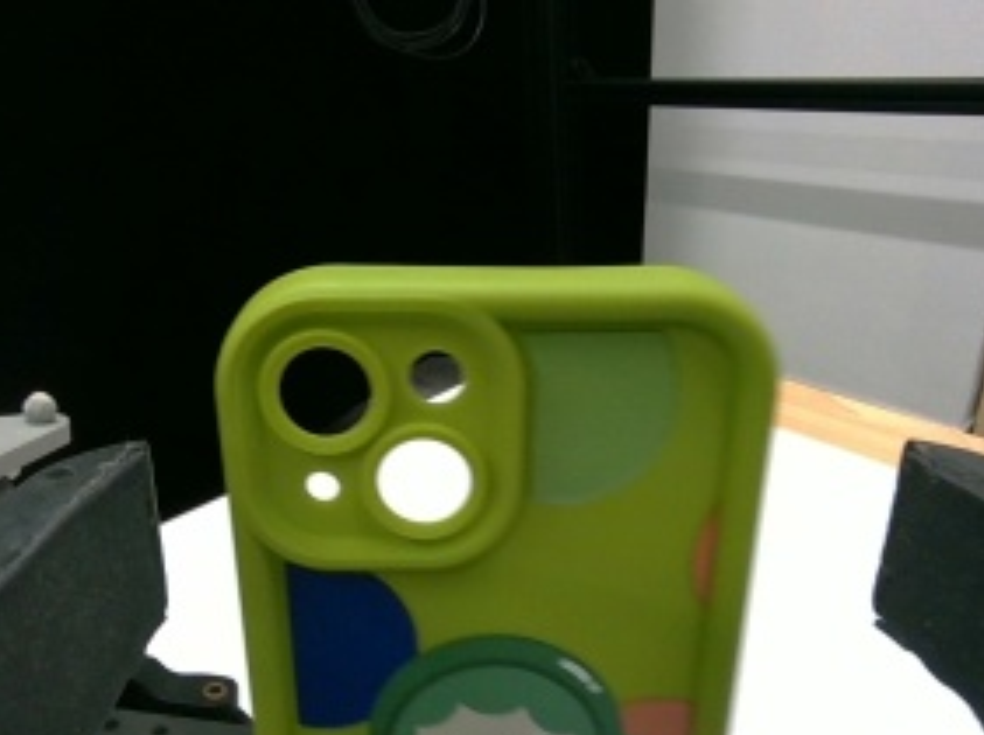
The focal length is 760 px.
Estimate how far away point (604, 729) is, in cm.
11.9
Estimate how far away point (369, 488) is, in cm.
10.4
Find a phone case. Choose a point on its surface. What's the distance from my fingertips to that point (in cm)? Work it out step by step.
Where the fingertips would meet: pixel (510, 464), depth ≈ 11.2 cm
Phone case: pixel (495, 561), depth ≈ 11.1 cm
Ahead = object depth − fingertip depth = 11.1 − 11.2 = -0.1 cm
Right of the fingertips ≈ -0.2 cm
Down from the fingertips ≈ 1.4 cm
Straight-line distance = √(ahead² + right² + down²) = √((-0.1)² + (-0.2)² + 1.4²) = 1.4 cm
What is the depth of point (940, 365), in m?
1.38
